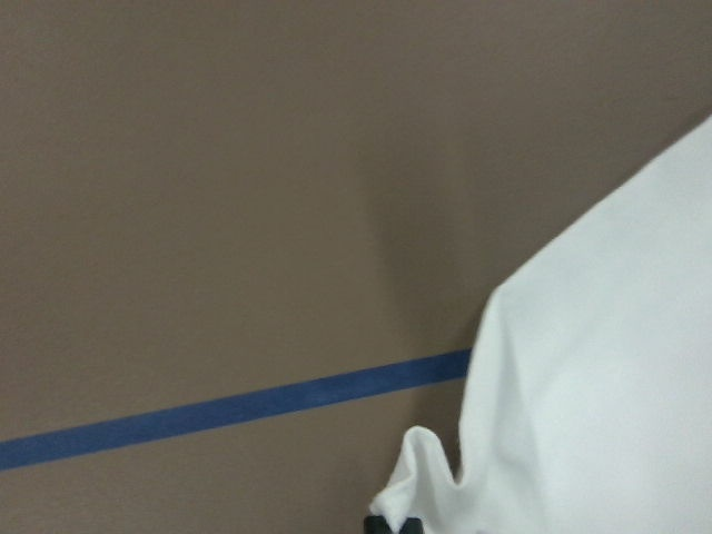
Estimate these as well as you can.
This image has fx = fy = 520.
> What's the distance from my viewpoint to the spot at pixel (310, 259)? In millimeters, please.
205 mm
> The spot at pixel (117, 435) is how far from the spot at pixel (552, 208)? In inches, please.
7.7 in
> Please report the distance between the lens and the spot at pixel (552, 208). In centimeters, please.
21.5 cm
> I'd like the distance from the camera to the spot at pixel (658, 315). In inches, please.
8.5 in
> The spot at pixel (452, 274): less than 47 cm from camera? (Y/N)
Y
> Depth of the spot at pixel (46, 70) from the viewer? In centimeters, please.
19.1 cm
